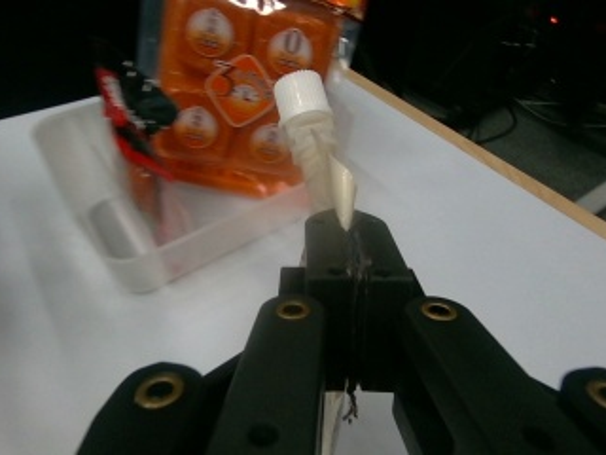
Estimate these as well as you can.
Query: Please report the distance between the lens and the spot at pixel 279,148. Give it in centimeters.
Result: 38
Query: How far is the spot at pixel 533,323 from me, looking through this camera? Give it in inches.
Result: 13
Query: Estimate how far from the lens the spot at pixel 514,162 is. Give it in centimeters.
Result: 154
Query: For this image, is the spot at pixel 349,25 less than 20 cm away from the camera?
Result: no
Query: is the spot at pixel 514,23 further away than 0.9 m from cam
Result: yes
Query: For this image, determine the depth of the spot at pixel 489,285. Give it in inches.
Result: 14
